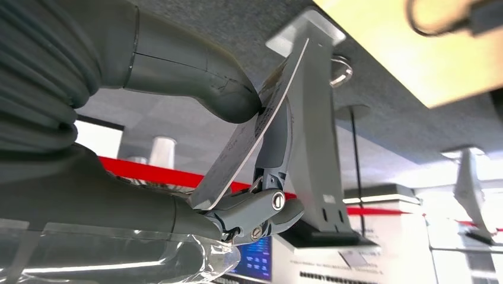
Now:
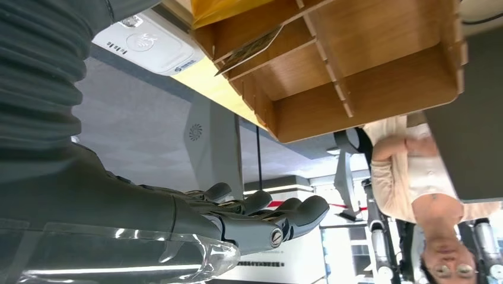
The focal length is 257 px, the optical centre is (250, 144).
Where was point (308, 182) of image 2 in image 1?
[412, 193]
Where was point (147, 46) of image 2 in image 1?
out of view
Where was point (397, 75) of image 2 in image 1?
out of view
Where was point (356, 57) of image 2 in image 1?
out of view
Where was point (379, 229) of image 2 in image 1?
out of view
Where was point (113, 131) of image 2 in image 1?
[205, 133]
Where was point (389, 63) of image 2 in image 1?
out of view
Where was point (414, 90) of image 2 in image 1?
out of view
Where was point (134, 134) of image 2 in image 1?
[223, 135]
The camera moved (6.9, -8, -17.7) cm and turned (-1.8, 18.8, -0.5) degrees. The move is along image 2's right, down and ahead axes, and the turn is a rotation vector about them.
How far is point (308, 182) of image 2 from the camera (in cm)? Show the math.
In image 1: (412, 193)
Lens distortion: small
Corrected for the turn = (412, 193) rotated by (1.8, -18.8, 0.5) degrees = (311, 180)
Shift in x = 311 - 308 = 3 px, too small to triangulate
Estimated depth: about 635.4 cm
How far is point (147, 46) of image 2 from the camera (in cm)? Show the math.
In image 1: out of view, so can't triangulate
Estimated depth: about 29.8 cm
